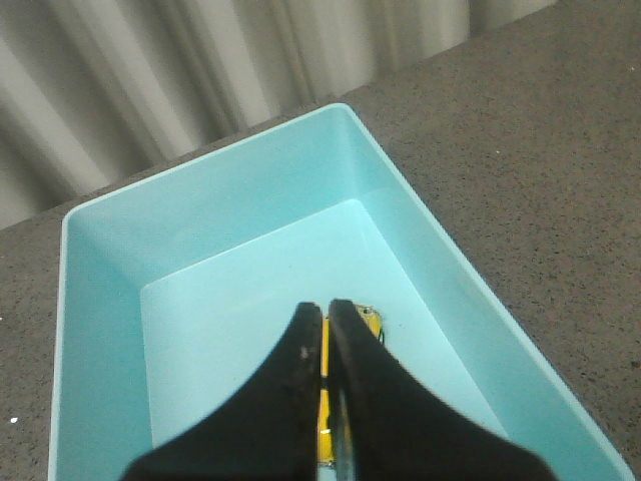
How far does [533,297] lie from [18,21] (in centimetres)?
48.1

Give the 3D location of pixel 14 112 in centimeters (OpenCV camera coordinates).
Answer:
(-30.4, -10.7, 49.5)

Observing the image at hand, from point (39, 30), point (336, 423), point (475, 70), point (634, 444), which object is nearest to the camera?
point (336, 423)

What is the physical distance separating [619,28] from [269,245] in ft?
1.587

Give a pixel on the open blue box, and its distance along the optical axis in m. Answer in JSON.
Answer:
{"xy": [100, 331], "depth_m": 0.337}

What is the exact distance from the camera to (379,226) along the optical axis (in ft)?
1.346

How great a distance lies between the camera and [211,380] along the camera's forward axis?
14.20 inches

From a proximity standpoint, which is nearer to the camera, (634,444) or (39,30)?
(634,444)

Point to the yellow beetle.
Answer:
[373, 322]

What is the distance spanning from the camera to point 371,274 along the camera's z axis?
1.286 feet

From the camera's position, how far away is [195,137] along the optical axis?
1.803ft

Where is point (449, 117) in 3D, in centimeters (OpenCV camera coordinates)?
(13.7, -10.9, 52.9)

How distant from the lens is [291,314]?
0.384 m

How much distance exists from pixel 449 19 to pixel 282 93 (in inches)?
8.59

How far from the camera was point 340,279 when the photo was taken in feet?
1.299

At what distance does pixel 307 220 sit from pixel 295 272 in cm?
5.4

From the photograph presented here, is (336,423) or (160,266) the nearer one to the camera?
(336,423)

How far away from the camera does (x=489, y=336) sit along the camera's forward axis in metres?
0.262

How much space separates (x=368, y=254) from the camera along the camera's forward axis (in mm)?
406
